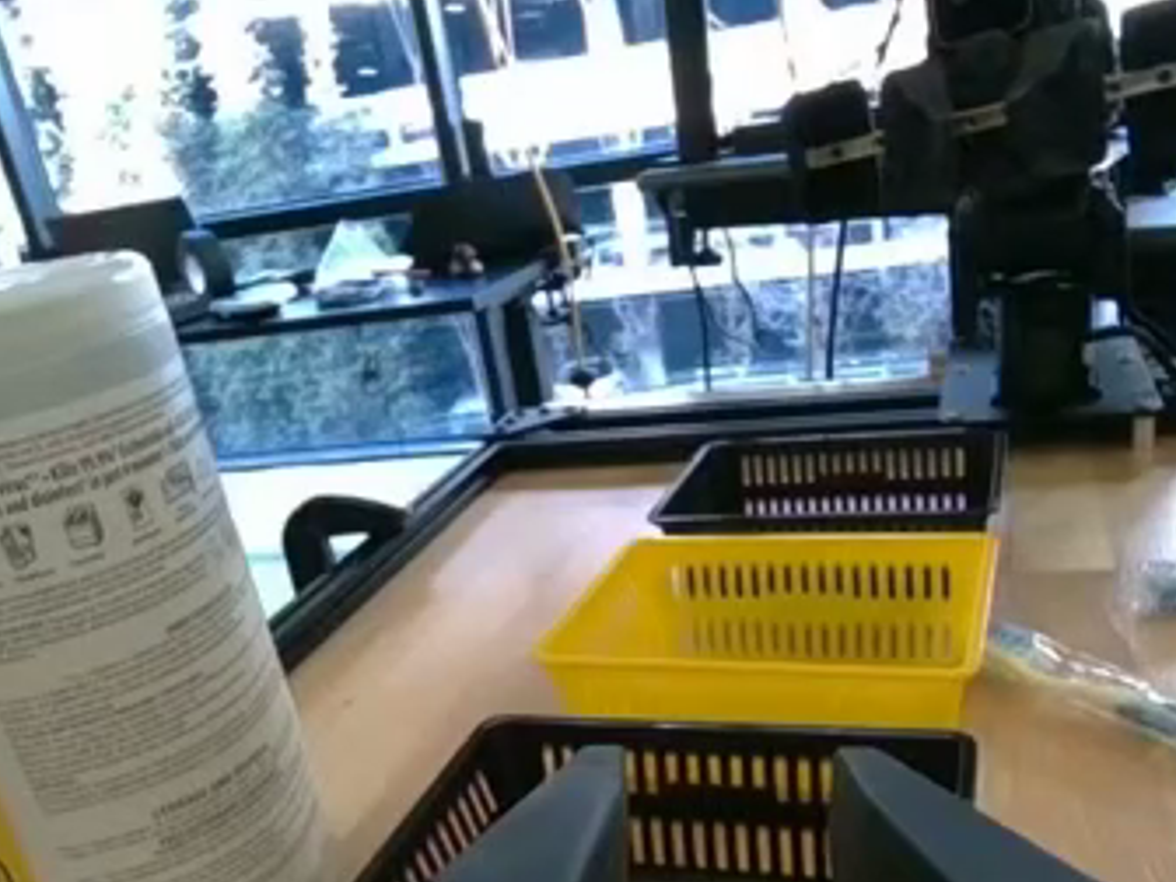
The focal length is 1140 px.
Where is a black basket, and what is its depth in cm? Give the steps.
Location: (901, 481)
Endpoints: (676, 483), (998, 478)
Apparent size = √((998 − 676)² + (483 − 478)²) = 322 px
Real size ≈ 15.9 cm
Distance = focal length × real size / apparent size = 1140 × 15.9 / 322 = 56.3 cm
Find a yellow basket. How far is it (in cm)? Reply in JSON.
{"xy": [754, 628], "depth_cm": 47.5}
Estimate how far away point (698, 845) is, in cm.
34.4
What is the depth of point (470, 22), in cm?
259.8
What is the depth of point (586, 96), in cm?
259.7
